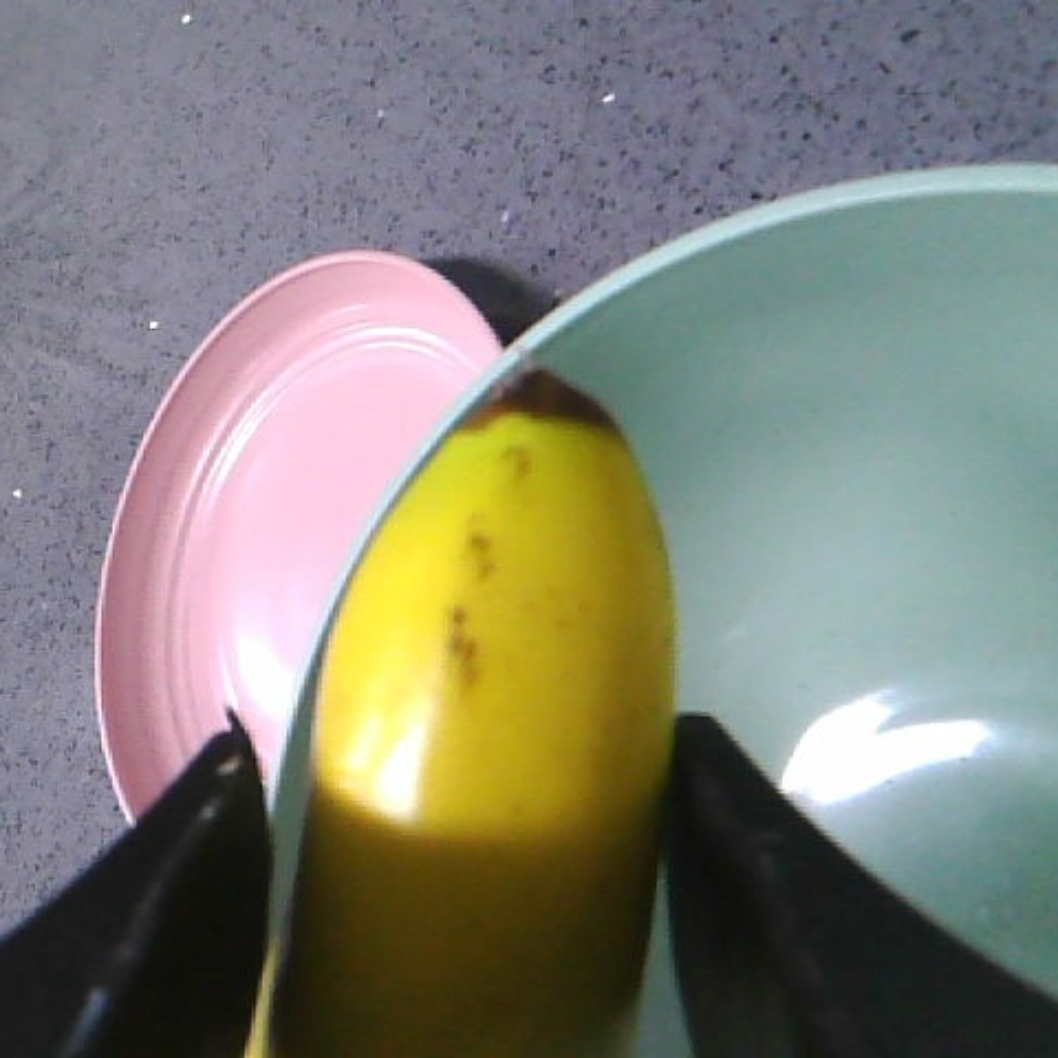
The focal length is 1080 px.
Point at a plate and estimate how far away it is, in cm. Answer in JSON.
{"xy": [283, 488], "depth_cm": 36.6}
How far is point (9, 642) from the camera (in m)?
0.484
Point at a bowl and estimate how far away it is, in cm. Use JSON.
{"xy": [922, 488], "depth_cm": 18.3}
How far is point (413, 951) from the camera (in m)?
0.091
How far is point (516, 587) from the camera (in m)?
0.095
